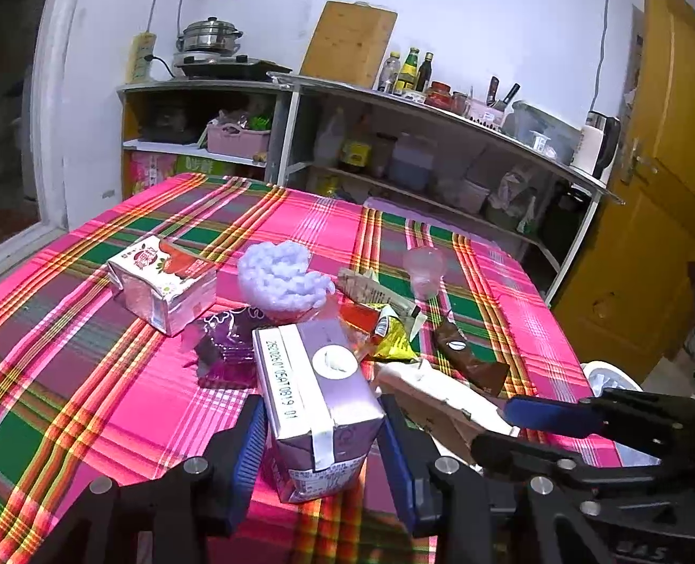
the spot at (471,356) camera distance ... 0.236m
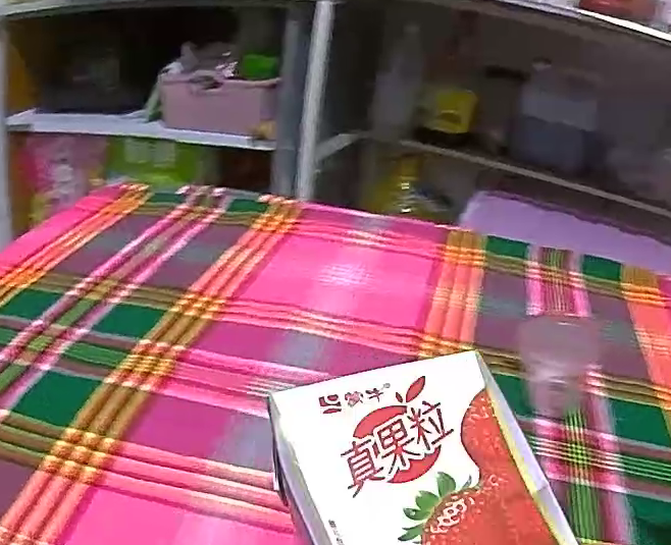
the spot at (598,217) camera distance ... 1.205m
